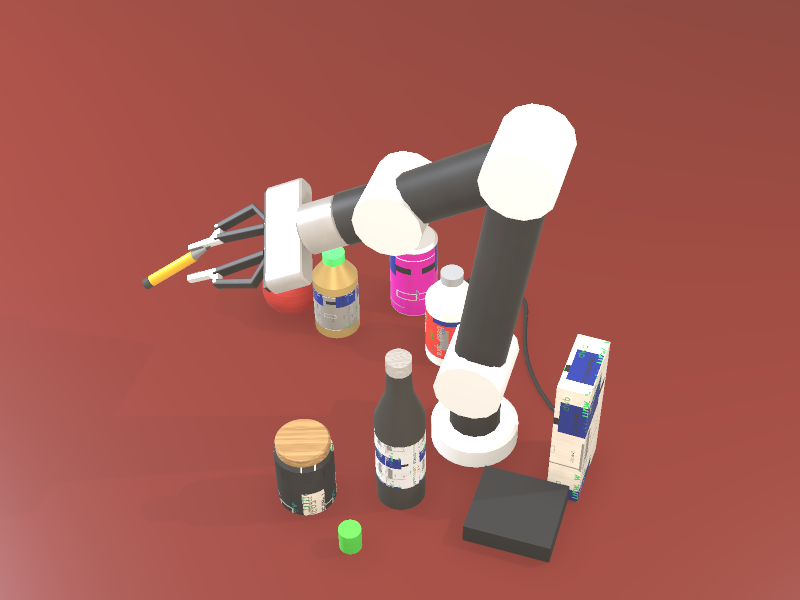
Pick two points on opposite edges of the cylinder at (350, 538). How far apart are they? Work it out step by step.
Real size ≈ 3.8 cm
Endpoints: (350, 520), (350, 553)
Size in the image = 553 − 520 = 33 px
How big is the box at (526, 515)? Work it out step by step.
Real size ≈ 10.7 cm
Endpoints: (472, 501), (560, 524)
Size in the image = √((560 − 472)² + (524 − 501)²) = 91 px
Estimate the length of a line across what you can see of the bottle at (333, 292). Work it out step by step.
Real size ≈ 6.2 cm
Endpoints: (313, 294), (358, 291)
Size in the image = √((358 − 313)² + (294 − 291)²) = 45 px
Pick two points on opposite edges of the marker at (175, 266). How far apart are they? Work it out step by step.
Real size ≈ 10.0 cm
Endpoints: (143, 285), (210, 246)
Size in the image = √((210 − 143)² + (285 − 246)²) = 78 px
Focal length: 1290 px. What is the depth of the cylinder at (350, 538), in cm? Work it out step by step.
Depth = focal length × real size ÷ size in the image = 1290 × 3.8 ÷ 33 = 148.5 cm
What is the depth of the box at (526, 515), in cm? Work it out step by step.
Depth = focal length × real size ÷ size in the image = 1290 × 10.7 ÷ 91 = 151.7 cm
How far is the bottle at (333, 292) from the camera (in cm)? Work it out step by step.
Depth = focal length × real size ÷ size in the image = 1290 × 6.2 ÷ 45 = 177.7 cm
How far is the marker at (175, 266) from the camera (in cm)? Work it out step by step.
Depth = focal length × real size ÷ size in the image = 1290 × 10.0 ÷ 78 = 165.4 cm
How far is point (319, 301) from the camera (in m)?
1.736
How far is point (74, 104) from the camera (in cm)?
219.5
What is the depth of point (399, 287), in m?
1.769
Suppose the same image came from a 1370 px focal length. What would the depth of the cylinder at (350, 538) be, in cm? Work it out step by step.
Depth = focal length × real size ÷ size in the image = 1370 × 3.8 ÷ 33 = 157.8 cm
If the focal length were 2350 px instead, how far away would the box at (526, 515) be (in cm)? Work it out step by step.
Depth = focal length × real size ÷ size in the image = 2350 × 10.7 ÷ 91 = 276.3 cm
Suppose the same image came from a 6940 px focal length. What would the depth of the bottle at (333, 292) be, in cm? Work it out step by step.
Depth = focal length × real size ÷ size in the image = 6940 × 6.2 ÷ 45 = 956.2 cm
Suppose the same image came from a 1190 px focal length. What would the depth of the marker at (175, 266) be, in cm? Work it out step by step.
Depth = focal length × real size ÷ size in the image = 1190 × 10.0 ÷ 78 = 152.6 cm
